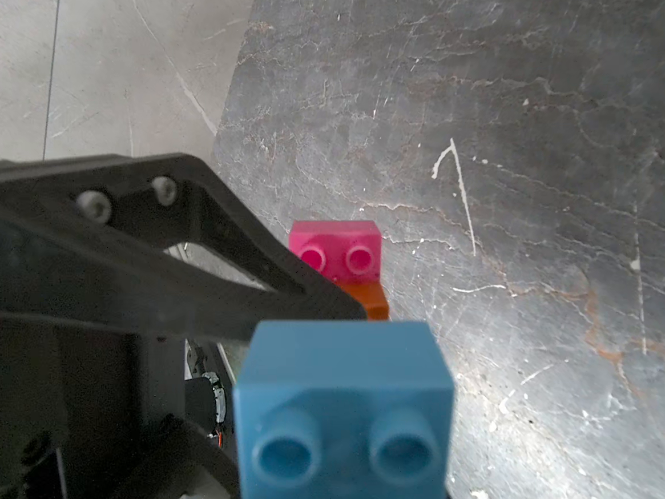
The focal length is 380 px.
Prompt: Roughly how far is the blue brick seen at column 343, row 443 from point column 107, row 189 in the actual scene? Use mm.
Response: 80 millimeters

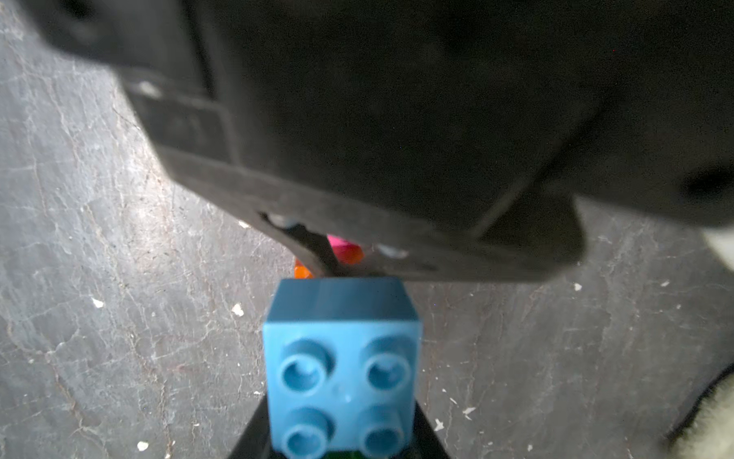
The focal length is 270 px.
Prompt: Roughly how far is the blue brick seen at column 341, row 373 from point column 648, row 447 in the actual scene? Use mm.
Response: 360 millimeters

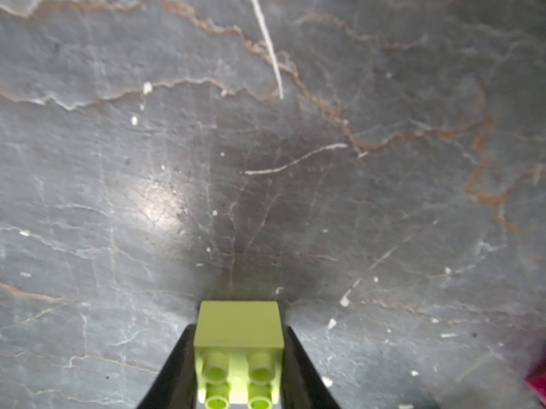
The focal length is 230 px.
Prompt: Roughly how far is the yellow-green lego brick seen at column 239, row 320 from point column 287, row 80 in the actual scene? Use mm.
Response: 78 millimeters

